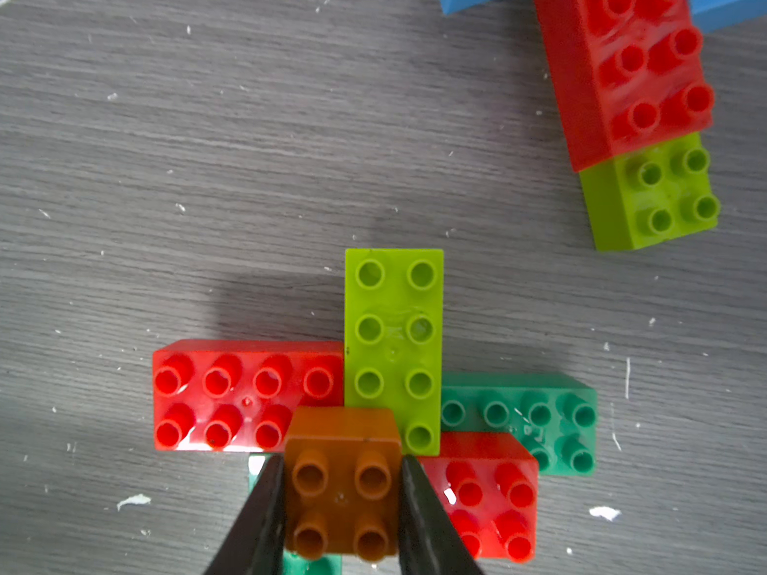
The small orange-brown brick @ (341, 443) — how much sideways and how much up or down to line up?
0.2 centimeters left and 1.5 centimeters up
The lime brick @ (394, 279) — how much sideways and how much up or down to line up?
1.4 centimeters right and 4.4 centimeters up
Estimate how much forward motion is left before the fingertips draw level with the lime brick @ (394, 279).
~2.8 centimeters
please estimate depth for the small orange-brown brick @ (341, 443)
~8.5 centimeters
